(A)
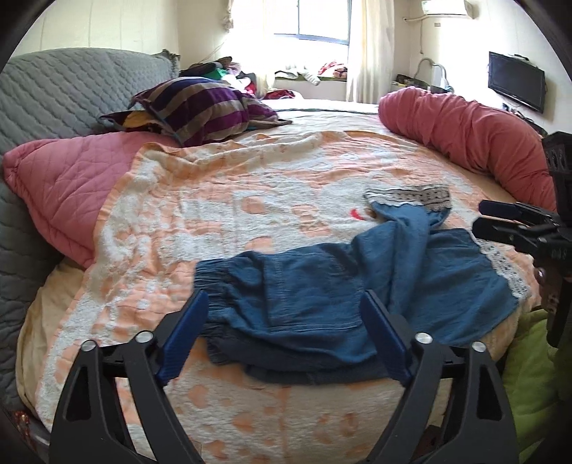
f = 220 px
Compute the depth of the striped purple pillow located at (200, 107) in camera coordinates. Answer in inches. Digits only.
22
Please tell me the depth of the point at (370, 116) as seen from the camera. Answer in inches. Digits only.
45
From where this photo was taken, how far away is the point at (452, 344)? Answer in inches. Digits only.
6
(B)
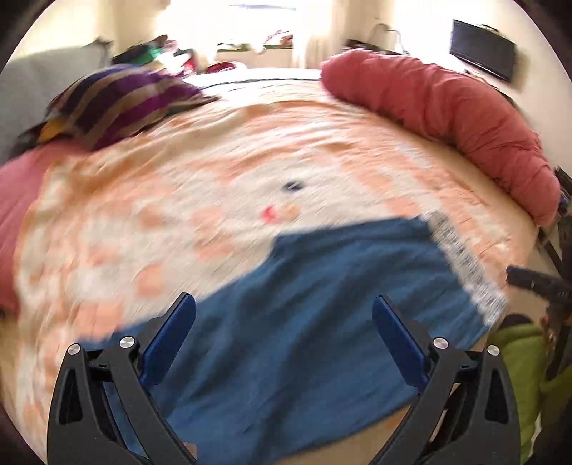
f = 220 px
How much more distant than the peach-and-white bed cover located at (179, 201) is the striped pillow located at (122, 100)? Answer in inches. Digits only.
2
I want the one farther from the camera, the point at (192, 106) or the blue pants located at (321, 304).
point at (192, 106)
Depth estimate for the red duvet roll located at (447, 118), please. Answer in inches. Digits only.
20
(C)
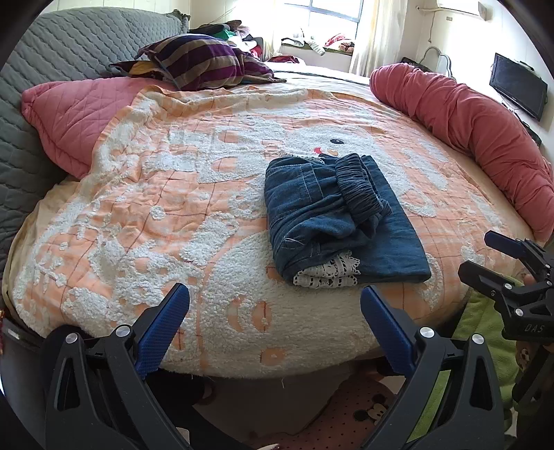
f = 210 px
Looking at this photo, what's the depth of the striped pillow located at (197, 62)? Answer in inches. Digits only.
21
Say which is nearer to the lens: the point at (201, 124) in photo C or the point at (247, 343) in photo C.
point at (247, 343) in photo C
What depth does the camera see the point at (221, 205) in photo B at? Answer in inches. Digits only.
13
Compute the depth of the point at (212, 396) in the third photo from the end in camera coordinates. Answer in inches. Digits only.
6
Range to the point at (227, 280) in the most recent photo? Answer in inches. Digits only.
8
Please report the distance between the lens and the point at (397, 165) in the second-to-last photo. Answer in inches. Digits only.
17
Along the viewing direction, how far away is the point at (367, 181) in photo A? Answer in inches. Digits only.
19
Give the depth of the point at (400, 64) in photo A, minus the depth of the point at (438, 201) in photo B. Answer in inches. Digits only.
72
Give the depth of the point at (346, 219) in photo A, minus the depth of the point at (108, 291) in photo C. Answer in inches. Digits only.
8
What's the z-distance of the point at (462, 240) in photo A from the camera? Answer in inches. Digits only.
12
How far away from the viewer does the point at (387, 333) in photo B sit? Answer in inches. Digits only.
4
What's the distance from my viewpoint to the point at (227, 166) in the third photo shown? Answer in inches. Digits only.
14
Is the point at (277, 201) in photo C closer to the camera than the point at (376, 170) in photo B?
Yes.
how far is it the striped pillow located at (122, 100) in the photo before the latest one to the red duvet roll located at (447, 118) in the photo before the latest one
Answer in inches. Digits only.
39
